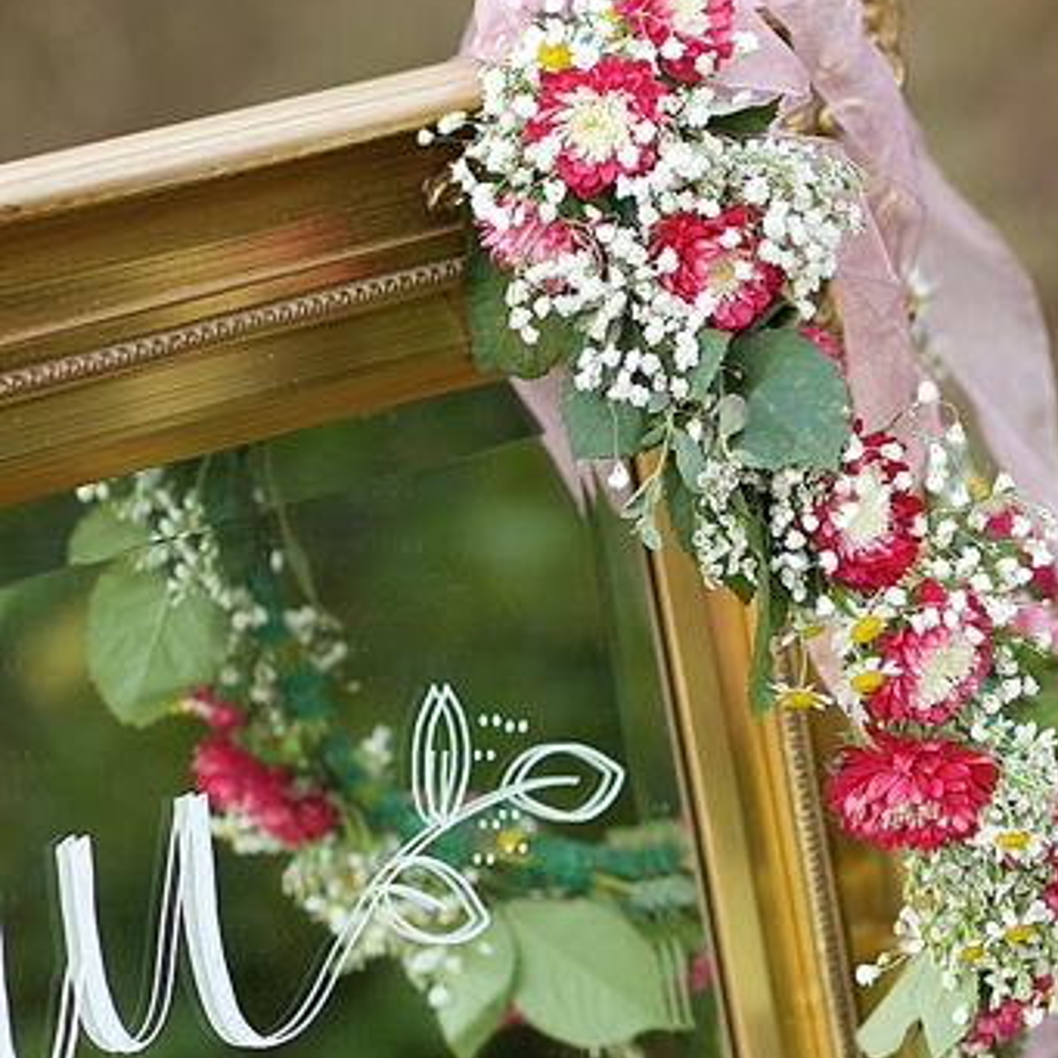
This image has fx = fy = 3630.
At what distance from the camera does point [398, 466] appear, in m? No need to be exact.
0.83 m
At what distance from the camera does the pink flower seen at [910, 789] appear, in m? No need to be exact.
0.82 m
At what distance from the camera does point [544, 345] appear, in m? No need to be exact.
0.81 m
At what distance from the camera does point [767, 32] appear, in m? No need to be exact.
0.81 m
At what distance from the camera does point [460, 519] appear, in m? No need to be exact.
0.84 m
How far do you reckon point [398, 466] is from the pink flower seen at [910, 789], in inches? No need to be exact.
5 in
